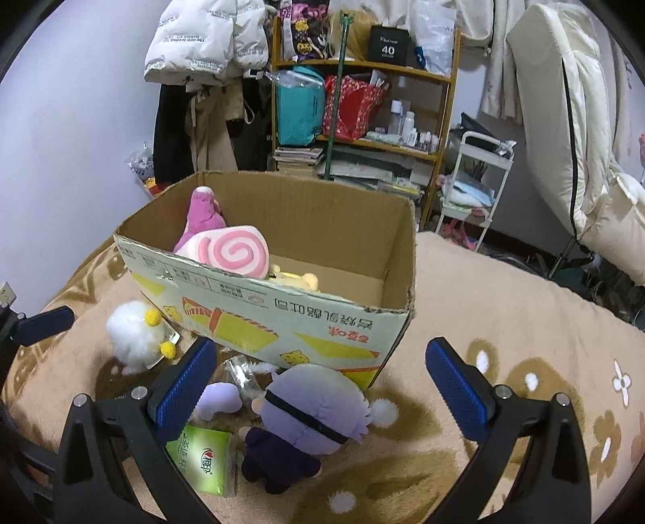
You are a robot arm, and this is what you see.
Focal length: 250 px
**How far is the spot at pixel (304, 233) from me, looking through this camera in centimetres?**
About 27.8 cm.

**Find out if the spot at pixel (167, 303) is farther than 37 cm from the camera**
no

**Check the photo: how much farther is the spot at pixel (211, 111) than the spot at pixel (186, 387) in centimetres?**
by 72.1 cm

